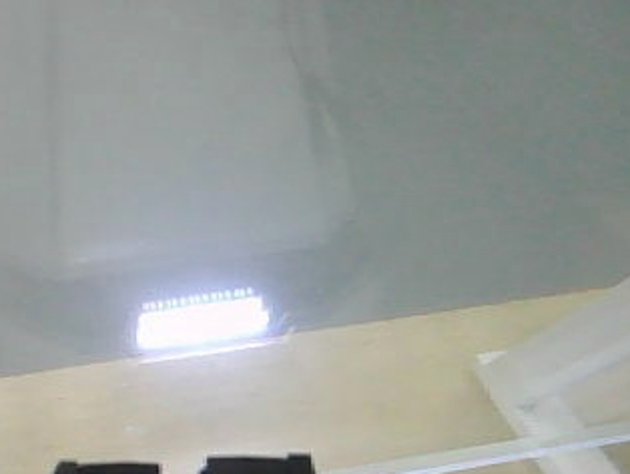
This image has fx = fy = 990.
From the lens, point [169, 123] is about 0.553 m away.
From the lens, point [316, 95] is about 0.572 m away.
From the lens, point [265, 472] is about 0.106 m away.
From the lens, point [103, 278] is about 0.599 m away.
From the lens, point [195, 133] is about 0.563 m away.
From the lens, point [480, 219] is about 0.678 m away.
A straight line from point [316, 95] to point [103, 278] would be 0.169 m long.
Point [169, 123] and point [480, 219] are 0.232 m apart.
